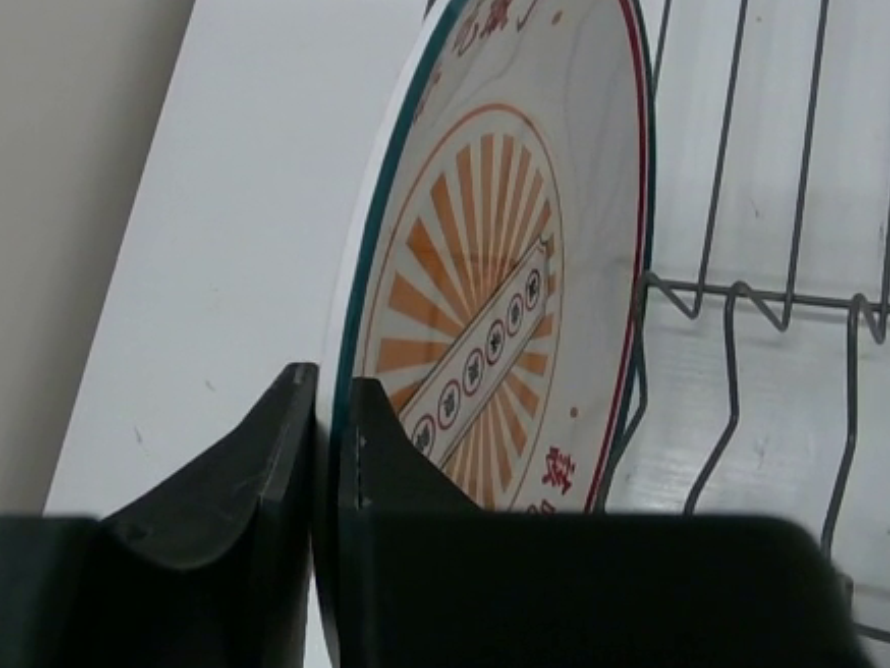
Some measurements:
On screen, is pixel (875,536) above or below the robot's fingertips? Pixel (875,536) appears below the robot's fingertips in the image.
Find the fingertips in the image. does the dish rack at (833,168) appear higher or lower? In the image, the dish rack at (833,168) appears higher than the fingertips.
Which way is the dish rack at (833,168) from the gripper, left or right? In this image, the dish rack at (833,168) sits on the gripper's right.
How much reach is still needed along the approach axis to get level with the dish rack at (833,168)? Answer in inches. Measured along the approach axis, the fingertips are short of the dish rack at (833,168) by 6.4 in.
